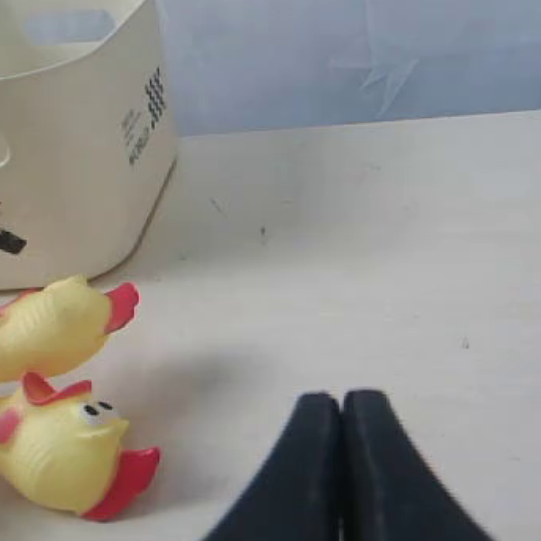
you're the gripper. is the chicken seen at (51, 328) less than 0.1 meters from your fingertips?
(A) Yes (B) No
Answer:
B
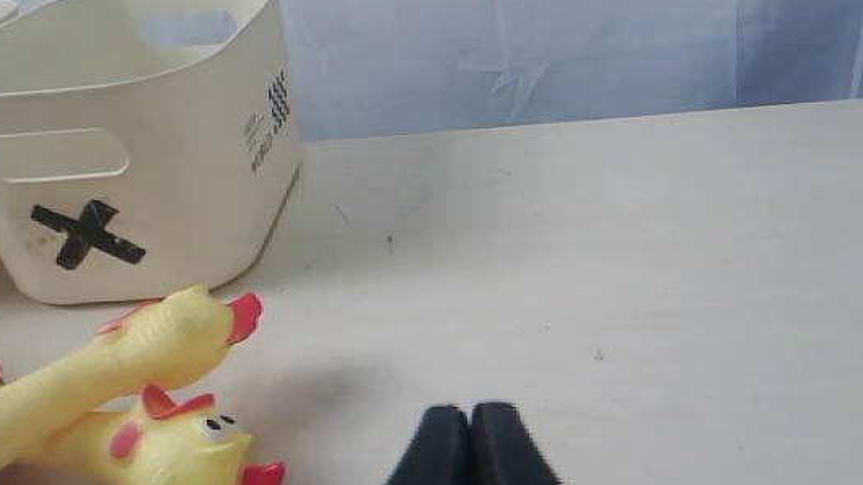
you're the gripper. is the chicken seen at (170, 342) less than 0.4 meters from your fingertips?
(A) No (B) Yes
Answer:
B
